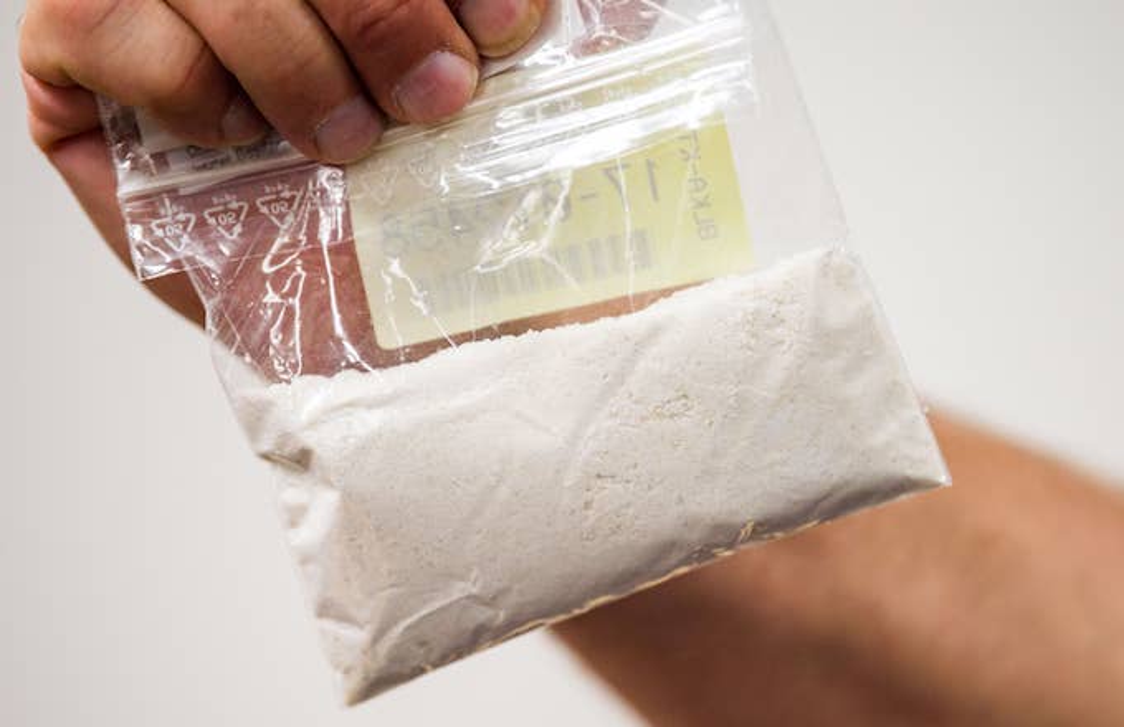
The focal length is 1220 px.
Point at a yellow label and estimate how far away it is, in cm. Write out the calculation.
Pixel: (541, 235)
Opposite edges: (359, 261), (739, 205)
Size in pixels = √((739 − 359)² + (261 − 205)²) = 384 px
True size ≈ 6.8 cm
Depth = focal length × true size ÷ size in pixels = 1220 × 6.8 ÷ 384 = 21.6 cm
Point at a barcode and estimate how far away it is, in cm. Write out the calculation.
Pixel: (538, 275)
Opposite edges: (415, 299), (652, 250)
Size in pixels = √((652 − 415)² + (299 − 250)²) = 242 px
True size ≈ 4.3 cm
Depth = focal length × true size ÷ size in pixels = 1220 × 4.3 ÷ 242 = 21.7 cm
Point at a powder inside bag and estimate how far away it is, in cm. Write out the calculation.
Pixel: (582, 458)
Opposite edges: (295, 547), (904, 369)
Size in pixels = √((904 − 295)² + (547 − 369)²) = 634 px
True size ≈ 10.8 cm
Depth = focal length × true size ÷ size in pixels = 1220 × 10.8 ÷ 634 = 20.8 cm
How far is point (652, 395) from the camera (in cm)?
20.6
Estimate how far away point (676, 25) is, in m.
0.23
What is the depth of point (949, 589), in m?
0.28
